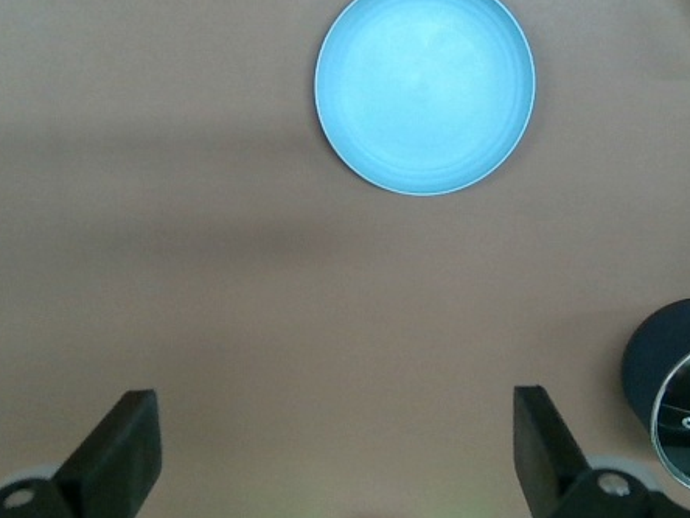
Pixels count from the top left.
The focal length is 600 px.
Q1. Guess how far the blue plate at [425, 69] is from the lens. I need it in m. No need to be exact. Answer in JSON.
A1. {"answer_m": 0.56}

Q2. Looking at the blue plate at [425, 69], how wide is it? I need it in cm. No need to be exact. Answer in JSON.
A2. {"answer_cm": 20}

